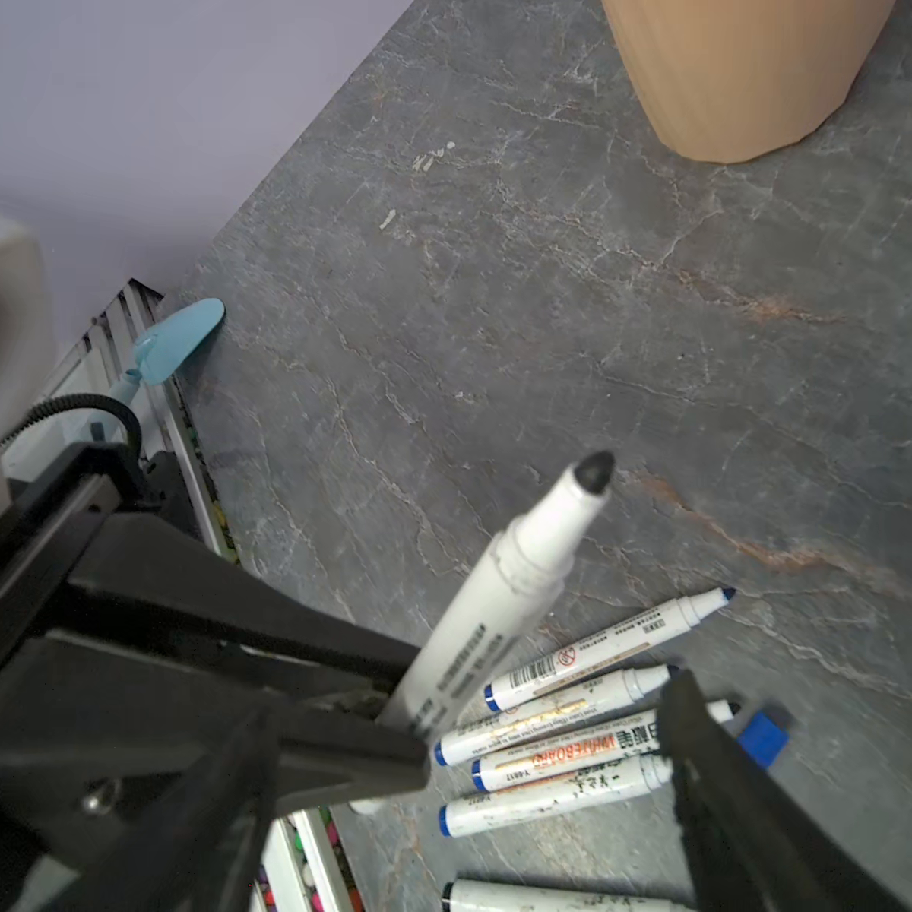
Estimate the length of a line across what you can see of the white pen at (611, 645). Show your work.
True size ≈ 12.5 cm
Edges: (485, 701), (734, 592)
Size in pixels = √((734 − 485)² + (701 − 592)²) = 272 px
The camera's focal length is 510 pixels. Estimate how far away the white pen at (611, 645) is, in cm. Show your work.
Distance from the camera = focal length × true size ÷ size in pixels = 510 × 12.5 ÷ 272 = 23.4 cm
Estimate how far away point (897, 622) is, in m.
0.20
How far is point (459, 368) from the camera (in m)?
0.33
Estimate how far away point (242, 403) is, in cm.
41.0
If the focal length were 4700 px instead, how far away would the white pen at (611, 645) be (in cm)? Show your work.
Distance from the camera = focal length × true size ÷ size in pixels = 4700 × 12.5 ÷ 272 = 216.0 cm
